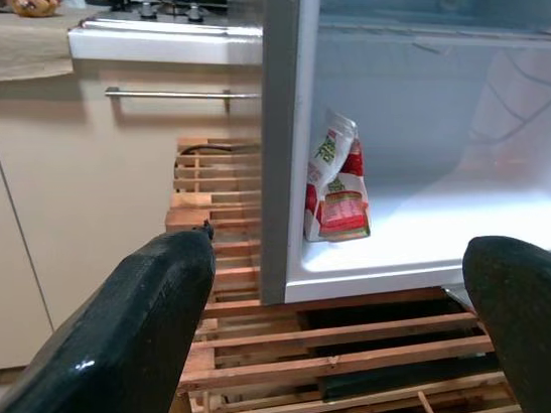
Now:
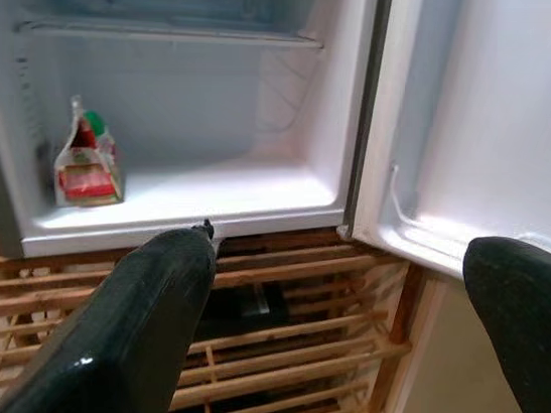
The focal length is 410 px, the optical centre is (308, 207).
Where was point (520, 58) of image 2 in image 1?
out of view
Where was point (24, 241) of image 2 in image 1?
[288, 285]
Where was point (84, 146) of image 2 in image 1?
[345, 172]
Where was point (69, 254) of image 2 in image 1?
[325, 299]
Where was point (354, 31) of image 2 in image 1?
out of view
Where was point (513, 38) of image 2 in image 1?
out of view
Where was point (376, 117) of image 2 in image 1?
out of view
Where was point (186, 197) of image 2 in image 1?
[433, 229]
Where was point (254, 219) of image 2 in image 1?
hidden
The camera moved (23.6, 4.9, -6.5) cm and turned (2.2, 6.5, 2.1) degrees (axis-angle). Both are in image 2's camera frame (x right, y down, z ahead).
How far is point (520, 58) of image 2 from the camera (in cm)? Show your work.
Same point in image 1: out of view, so can't triangulate
Depth: about 34.0 cm
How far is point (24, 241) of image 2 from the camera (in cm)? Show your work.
Same point in image 1: (288, 285)
Lens distortion: small
With the camera's turn undone = (288, 285) rotated by (-2.2, -6.5, -2.1) degrees = (244, 304)
Disparity in x = 244 - 24 = 220 px
Pixels from centre = 244 - 308 = -64 px
Depth = (focal length * move right - pixels from centre * move ahead) / disparity = (410 * 23.6 - (-64) * (-6.5)) / 220 = (9676 - 416) / 220 = 9260 / 220 = 42.1 cm
